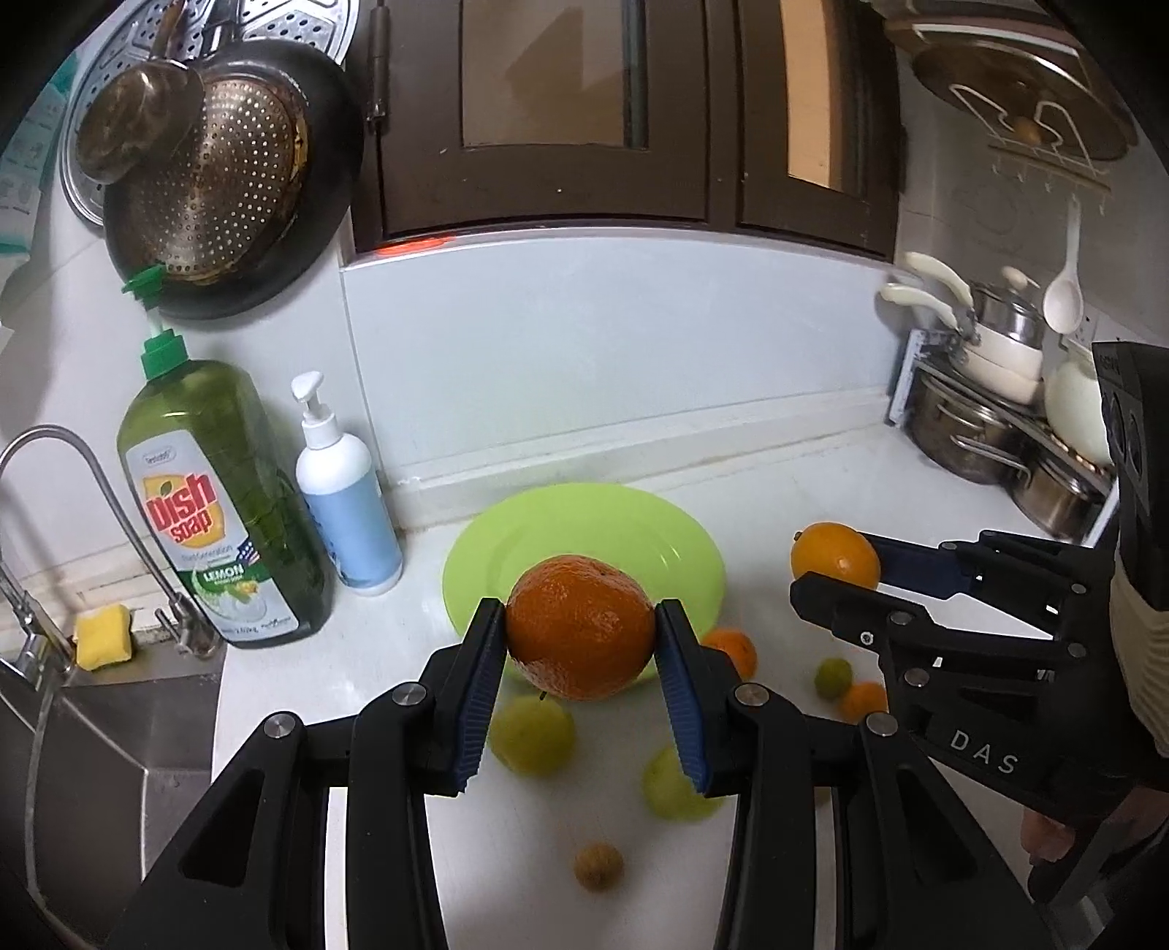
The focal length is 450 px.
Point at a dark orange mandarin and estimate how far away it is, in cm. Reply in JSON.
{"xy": [580, 628], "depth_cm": 9.9}
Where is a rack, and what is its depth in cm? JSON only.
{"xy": [902, 380], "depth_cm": 53.8}
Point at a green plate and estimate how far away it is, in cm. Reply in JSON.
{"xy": [584, 527], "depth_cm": 40.1}
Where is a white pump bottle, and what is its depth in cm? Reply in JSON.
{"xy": [347, 498], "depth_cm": 28.4}
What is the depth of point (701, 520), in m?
0.42
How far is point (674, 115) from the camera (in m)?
0.33
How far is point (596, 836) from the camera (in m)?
0.20
